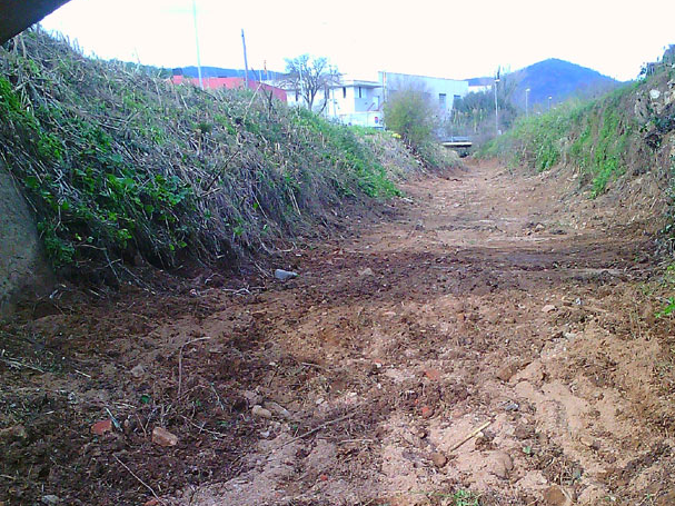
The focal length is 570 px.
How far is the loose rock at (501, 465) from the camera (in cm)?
287.5
